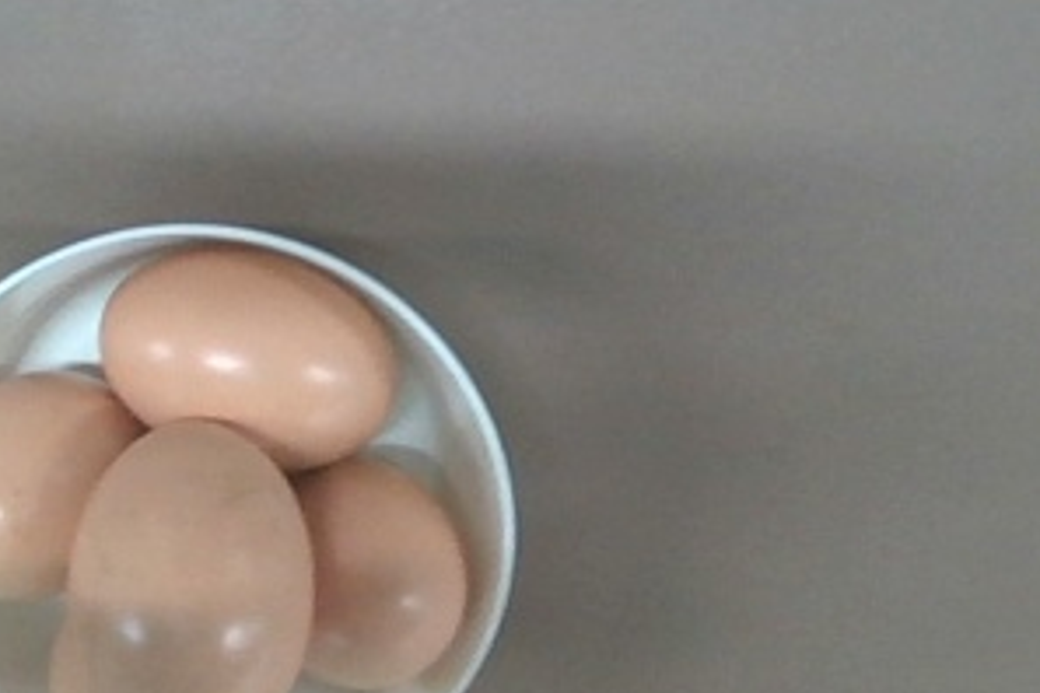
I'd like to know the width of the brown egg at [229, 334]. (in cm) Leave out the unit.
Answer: 3
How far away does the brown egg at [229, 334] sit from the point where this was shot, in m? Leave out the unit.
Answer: 0.24
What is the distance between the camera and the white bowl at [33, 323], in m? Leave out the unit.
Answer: 0.27
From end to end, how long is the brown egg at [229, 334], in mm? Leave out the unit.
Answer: 56
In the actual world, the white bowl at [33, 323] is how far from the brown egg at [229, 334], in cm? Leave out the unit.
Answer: 5
